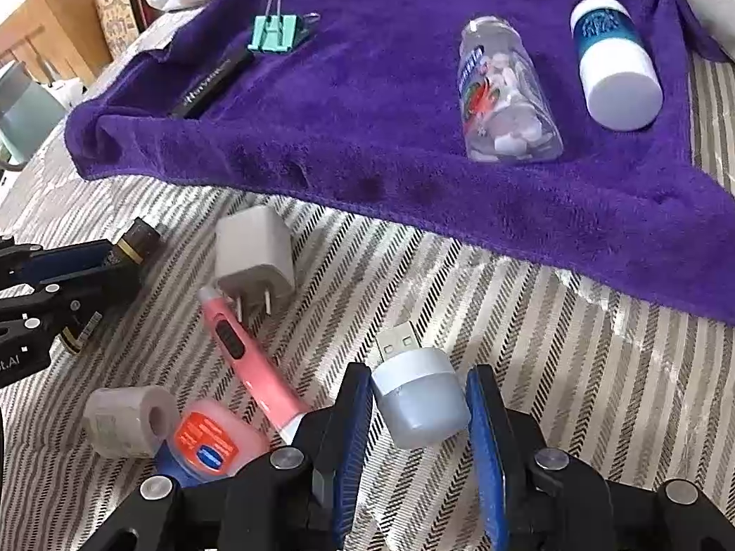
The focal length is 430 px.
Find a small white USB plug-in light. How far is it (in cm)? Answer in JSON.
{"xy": [420, 397], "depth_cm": 11.1}
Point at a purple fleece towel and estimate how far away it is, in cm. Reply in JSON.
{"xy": [383, 126], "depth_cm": 20.1}
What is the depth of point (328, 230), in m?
0.180
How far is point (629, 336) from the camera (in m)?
0.138
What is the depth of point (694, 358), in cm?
12.9
